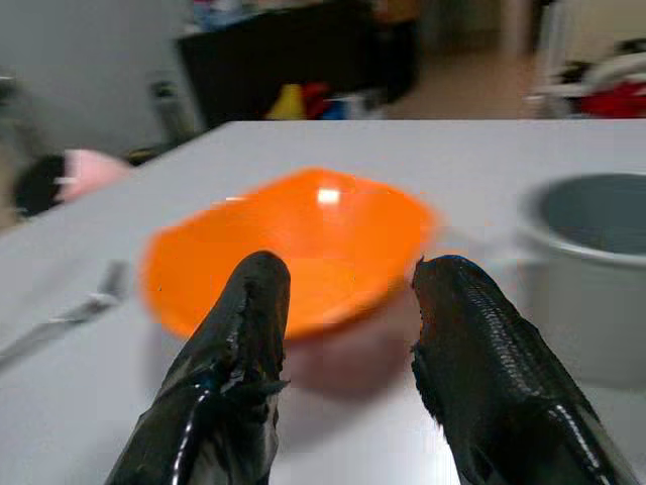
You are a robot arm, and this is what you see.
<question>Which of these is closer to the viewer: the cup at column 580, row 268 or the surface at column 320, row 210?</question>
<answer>The cup at column 580, row 268.</answer>
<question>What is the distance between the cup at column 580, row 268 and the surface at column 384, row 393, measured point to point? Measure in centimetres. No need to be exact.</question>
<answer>Approximately 11 centimetres.</answer>
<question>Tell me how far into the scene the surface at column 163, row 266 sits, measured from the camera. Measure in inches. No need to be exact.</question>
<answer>Approximately 11 inches.</answer>
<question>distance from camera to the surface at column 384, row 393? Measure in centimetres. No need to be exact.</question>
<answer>Approximately 21 centimetres.</answer>
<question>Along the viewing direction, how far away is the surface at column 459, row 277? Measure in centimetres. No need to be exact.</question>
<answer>Approximately 8 centimetres.</answer>
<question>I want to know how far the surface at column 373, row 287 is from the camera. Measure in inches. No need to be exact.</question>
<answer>Approximately 8 inches.</answer>
